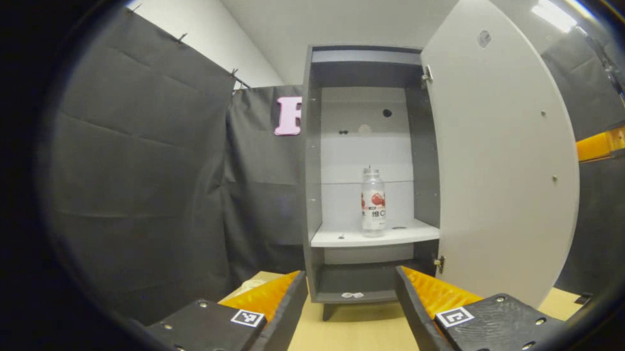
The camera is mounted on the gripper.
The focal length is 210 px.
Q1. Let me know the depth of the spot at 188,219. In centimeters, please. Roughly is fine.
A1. Approximately 103 cm.

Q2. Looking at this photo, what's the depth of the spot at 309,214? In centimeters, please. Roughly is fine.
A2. Approximately 55 cm.

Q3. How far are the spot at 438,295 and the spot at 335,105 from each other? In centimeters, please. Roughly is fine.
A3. Approximately 86 cm.

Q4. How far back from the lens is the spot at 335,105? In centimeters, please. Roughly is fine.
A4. Approximately 83 cm.

